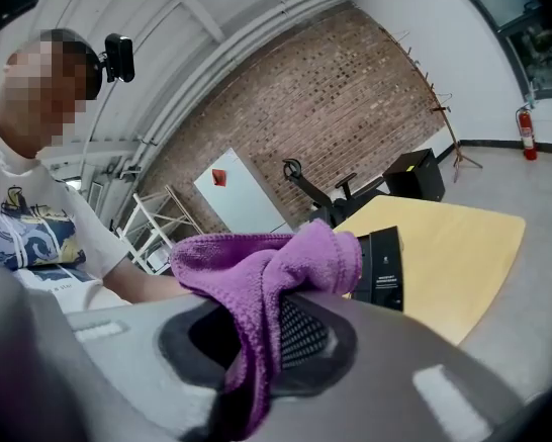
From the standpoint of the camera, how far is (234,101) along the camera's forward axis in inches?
52.91

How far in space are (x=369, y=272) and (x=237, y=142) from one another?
65.82 inches

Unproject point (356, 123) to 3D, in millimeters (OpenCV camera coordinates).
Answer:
(851, -976, 1329)

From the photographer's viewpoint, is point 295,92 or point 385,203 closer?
point 385,203

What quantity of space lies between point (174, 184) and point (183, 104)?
1.027m

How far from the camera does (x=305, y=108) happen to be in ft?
4.344

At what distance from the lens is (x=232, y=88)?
128.8 cm

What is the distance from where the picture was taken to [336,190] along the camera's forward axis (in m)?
1.606

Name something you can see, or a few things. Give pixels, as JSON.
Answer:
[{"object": "bunched purple cloth", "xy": [267, 262]}]

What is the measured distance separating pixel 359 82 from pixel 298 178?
1.387 m

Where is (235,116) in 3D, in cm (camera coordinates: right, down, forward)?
(-42.5, -113.0, 140.7)

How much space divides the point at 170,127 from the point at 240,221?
139.8cm

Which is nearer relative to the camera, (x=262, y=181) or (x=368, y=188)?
(x=368, y=188)

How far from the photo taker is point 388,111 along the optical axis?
1231 mm

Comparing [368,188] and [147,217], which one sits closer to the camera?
[368,188]

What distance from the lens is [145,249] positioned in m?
1.523

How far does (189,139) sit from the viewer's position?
1.524m

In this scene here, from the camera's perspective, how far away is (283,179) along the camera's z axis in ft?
5.306
